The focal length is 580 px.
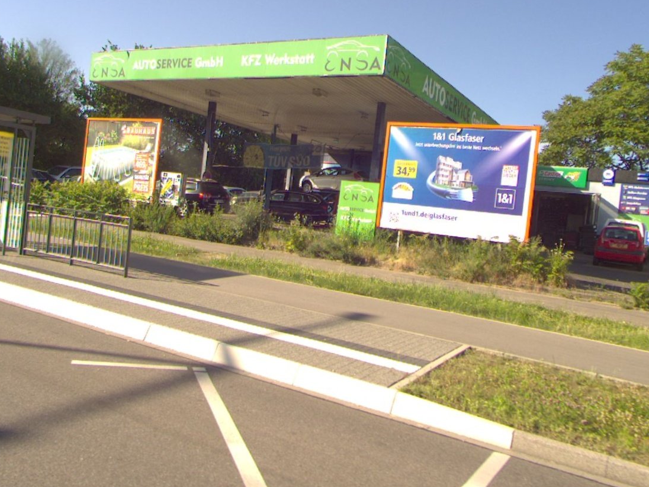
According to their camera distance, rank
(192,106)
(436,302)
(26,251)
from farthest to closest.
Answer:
(192,106) > (26,251) > (436,302)

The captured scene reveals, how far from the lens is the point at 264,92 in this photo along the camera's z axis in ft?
70.2

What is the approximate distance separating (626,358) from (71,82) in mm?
49038

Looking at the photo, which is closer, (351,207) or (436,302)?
(436,302)

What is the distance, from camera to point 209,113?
2487cm

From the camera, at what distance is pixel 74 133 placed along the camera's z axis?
1563 inches

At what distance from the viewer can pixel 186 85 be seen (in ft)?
71.6

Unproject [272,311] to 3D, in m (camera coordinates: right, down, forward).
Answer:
(-0.73, 0.92, 8.20)

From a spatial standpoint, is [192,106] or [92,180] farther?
[192,106]

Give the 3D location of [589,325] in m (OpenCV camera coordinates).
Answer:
(4.39, 1.30, 9.89)

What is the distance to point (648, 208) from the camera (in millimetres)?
29283

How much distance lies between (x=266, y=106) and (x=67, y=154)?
2415cm

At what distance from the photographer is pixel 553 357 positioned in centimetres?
721

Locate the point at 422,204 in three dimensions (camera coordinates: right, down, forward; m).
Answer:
(2.49, -0.96, 15.02)

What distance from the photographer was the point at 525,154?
13.9 metres

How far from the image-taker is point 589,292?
12.8m

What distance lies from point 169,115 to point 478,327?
149 feet

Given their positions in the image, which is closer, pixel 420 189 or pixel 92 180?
pixel 420 189

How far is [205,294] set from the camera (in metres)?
9.01

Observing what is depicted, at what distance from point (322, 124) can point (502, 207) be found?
1423 centimetres

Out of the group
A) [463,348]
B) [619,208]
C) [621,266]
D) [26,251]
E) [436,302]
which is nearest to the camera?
[463,348]

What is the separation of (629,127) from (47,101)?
35860 millimetres

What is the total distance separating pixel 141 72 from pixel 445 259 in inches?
501
